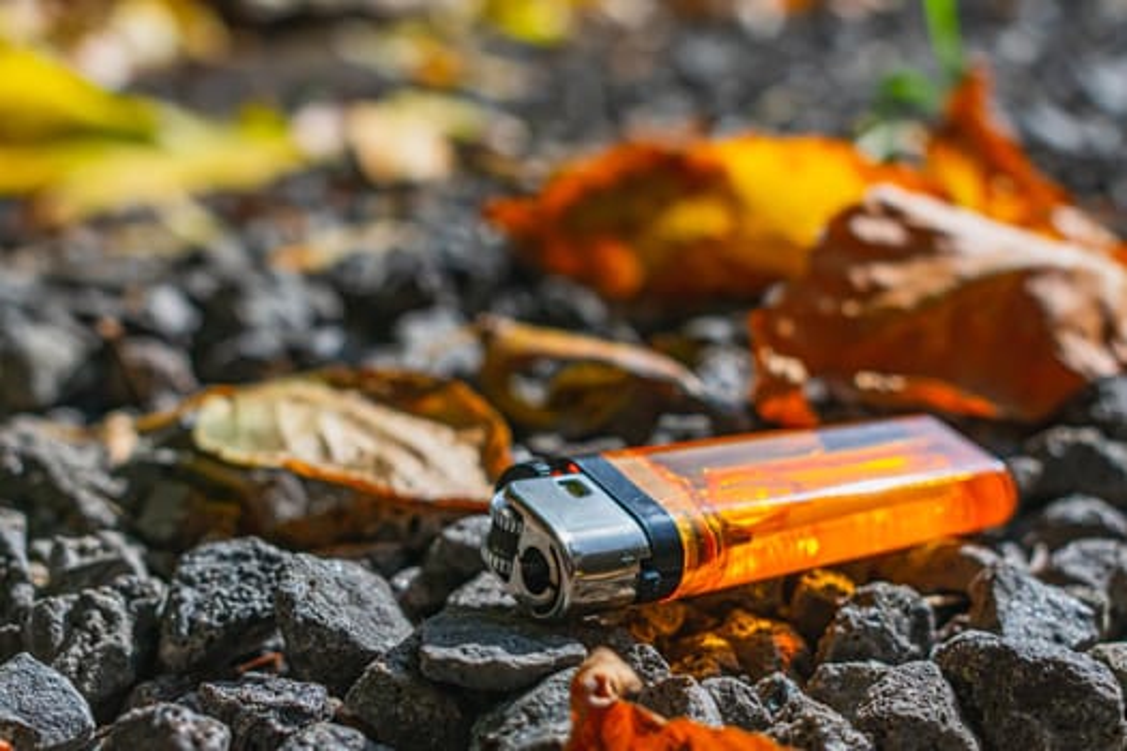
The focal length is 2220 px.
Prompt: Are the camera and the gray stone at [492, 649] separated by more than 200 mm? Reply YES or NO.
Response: YES

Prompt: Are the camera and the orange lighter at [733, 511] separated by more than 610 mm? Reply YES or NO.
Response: NO

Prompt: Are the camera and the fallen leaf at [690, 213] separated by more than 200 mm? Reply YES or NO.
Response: YES

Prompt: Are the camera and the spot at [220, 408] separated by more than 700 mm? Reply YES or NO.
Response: NO

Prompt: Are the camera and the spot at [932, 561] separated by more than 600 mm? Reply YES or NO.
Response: NO

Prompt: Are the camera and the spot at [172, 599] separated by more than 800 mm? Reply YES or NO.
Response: NO

